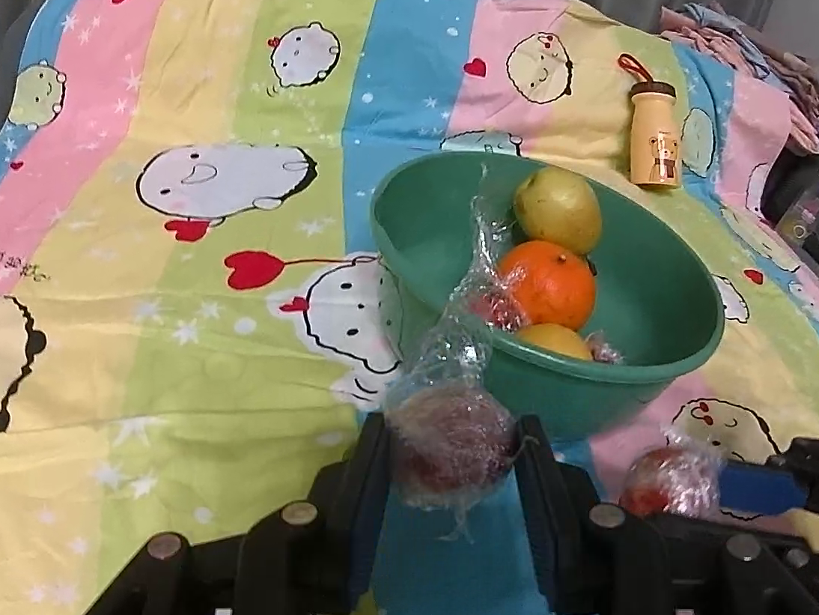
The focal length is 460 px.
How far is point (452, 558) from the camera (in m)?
0.172
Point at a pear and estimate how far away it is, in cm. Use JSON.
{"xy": [559, 205], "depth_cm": 28.0}
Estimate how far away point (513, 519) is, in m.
0.191
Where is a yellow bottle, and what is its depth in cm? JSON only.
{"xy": [656, 138], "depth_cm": 50.4}
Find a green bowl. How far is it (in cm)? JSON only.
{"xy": [608, 400], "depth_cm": 18.1}
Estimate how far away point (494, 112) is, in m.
0.496
